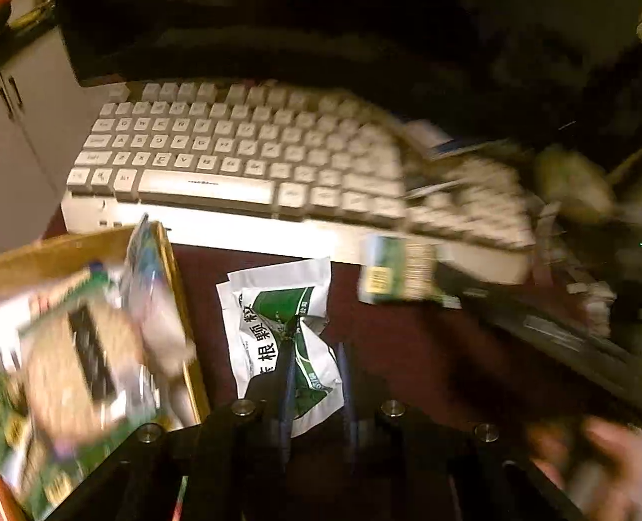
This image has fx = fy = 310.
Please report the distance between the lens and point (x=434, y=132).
27.8 cm

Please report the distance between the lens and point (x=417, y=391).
20.6 cm

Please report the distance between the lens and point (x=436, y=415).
19.9 cm

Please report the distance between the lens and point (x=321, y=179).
24.3 cm

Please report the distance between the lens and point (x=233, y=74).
22.5 cm

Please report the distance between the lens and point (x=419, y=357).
22.0 cm

